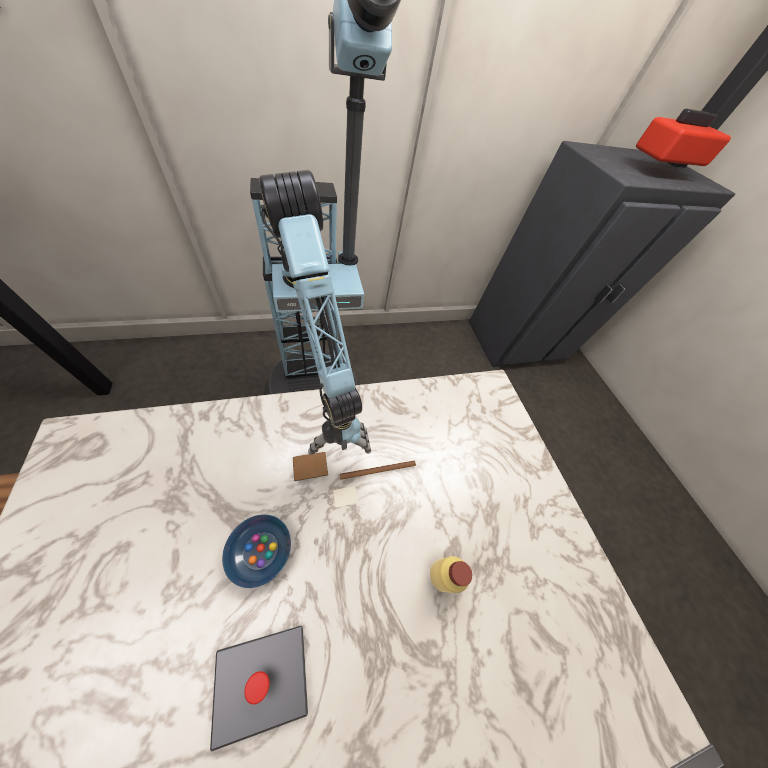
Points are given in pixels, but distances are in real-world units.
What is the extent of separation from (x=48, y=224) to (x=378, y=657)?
2510 millimetres

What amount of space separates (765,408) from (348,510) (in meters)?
2.540

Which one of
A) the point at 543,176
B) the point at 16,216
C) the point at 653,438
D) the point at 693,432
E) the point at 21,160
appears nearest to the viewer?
the point at 21,160

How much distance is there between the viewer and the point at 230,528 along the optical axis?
3.053ft

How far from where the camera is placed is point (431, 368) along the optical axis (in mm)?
2481

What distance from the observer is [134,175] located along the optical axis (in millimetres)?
1473

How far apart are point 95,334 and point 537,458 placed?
115.97 inches

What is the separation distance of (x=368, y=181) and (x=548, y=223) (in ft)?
3.803

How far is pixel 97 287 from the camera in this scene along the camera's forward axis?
1.888m

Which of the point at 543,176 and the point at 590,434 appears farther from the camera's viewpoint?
the point at 590,434

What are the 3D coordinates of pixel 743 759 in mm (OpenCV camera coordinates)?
(1709, 1785, 1389)

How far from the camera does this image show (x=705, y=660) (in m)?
1.590

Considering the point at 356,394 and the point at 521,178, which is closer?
the point at 356,394

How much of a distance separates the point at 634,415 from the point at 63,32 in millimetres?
3925

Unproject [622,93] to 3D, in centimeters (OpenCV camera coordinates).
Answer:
(134.9, -164.3, 165.3)

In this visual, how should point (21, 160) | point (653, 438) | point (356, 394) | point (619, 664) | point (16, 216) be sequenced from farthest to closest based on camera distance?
point (653, 438) > point (16, 216) > point (21, 160) > point (619, 664) > point (356, 394)

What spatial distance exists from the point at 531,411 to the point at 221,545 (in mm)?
2269

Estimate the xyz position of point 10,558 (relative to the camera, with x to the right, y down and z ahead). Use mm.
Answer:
(-1041, 486, 814)

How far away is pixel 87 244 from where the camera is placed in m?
1.676

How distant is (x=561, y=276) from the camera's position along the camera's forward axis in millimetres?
1829

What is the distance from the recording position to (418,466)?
1.137 meters

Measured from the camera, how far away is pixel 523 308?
84.48 inches
